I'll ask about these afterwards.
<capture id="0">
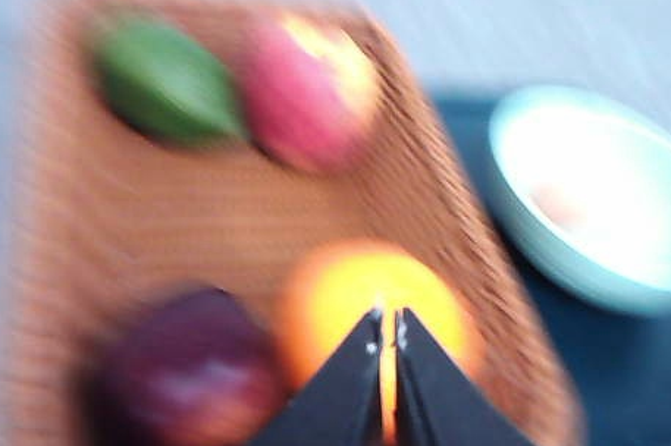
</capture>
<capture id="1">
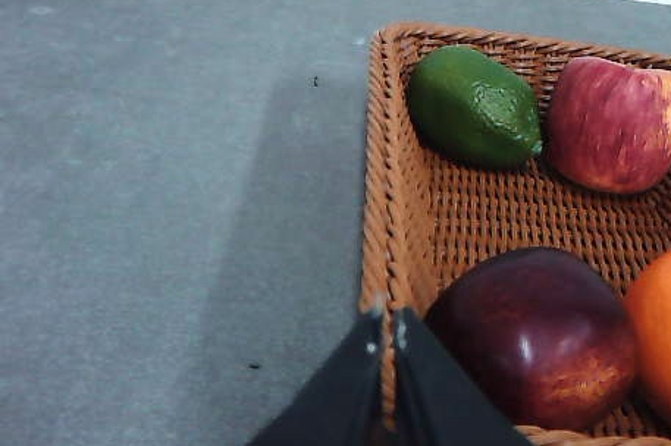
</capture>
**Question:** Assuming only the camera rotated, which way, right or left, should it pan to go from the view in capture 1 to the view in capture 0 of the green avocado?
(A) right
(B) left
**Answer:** A

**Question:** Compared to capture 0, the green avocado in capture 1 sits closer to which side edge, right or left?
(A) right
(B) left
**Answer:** A

